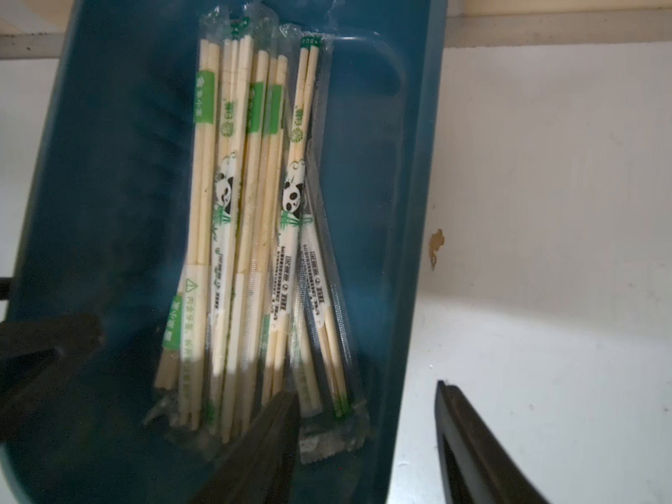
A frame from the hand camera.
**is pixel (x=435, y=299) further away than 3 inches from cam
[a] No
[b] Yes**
[b]

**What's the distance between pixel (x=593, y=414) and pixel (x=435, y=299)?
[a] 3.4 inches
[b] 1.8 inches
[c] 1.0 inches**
[a]

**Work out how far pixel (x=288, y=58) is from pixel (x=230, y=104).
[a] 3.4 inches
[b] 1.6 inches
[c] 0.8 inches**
[b]

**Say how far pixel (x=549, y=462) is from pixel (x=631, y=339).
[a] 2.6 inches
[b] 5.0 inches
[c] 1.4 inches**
[a]

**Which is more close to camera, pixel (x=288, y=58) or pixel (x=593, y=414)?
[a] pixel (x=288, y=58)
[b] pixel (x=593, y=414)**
[b]

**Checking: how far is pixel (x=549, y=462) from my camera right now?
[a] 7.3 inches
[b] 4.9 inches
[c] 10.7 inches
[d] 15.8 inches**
[b]

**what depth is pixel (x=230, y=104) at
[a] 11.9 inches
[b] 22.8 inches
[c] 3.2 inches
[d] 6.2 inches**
[d]

